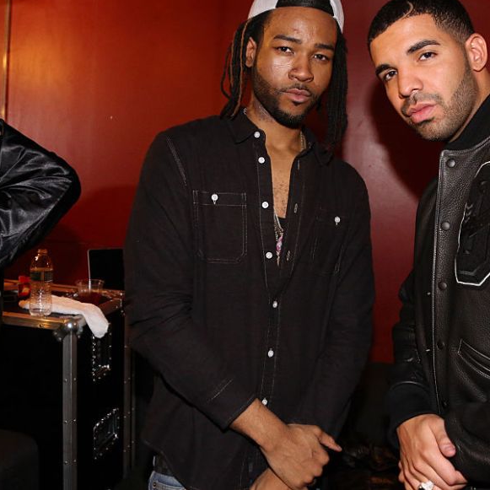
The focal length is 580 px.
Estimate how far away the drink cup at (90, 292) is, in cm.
339.8
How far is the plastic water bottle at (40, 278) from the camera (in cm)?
310.6
